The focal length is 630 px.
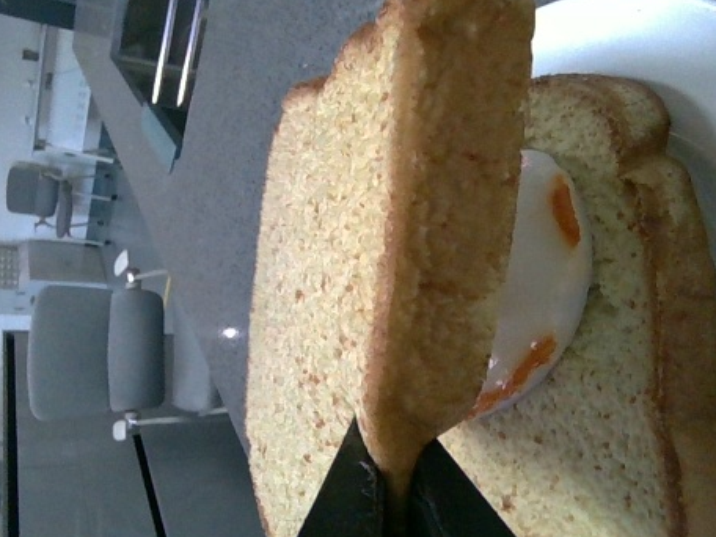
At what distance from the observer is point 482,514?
76 millimetres

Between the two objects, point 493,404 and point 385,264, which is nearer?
point 385,264

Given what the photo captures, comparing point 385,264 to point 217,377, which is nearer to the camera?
point 385,264

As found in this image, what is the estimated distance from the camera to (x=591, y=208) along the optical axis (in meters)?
0.161

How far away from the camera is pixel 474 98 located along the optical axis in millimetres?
82

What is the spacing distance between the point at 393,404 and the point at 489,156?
3.5 cm

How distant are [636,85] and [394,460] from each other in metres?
0.126

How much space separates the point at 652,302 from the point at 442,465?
0.085 m

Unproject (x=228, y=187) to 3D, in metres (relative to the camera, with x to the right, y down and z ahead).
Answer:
(-0.108, -0.067, 0.517)

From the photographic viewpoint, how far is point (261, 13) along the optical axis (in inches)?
18.60

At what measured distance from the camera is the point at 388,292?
0.271 feet

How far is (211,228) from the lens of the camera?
0.549 meters

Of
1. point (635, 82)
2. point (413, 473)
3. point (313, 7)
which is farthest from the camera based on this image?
point (313, 7)

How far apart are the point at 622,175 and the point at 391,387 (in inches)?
3.95

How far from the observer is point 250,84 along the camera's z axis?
0.486 meters

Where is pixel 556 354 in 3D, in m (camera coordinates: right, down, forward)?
(0.050, 0.022, 0.160)

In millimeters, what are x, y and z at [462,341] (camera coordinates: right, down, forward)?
(14, 10, 84)

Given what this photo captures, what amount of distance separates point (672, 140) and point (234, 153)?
39.4cm

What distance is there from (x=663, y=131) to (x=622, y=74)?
20 mm

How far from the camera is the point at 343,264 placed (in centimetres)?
10.4

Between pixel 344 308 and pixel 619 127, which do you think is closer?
pixel 344 308

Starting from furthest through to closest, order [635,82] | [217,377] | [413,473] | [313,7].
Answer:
[217,377], [313,7], [635,82], [413,473]

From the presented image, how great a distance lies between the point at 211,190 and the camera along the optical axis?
555 millimetres
